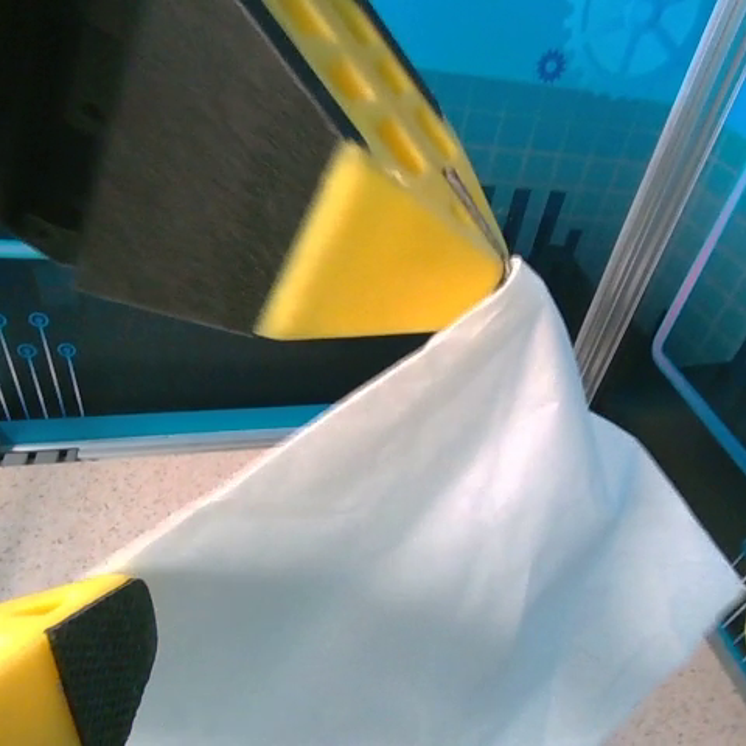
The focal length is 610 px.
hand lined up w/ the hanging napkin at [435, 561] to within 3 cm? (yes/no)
Yes.
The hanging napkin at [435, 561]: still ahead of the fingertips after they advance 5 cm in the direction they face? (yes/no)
No.
